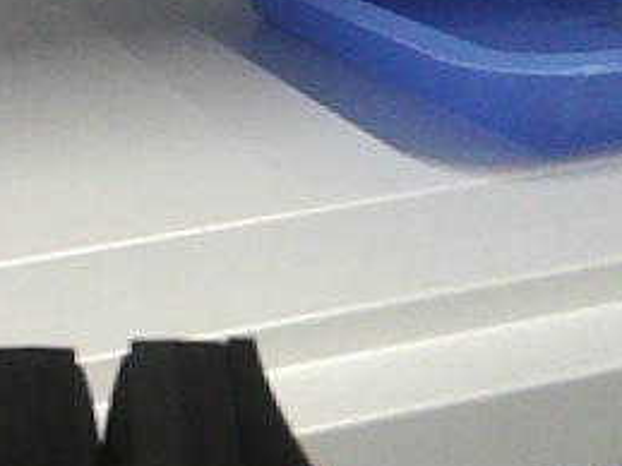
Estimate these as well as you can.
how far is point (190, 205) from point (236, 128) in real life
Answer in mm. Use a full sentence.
Point (236, 128) and point (190, 205) are 62 mm apart.
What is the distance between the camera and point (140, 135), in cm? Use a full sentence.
Point (140, 135) is at a depth of 36.9 cm.
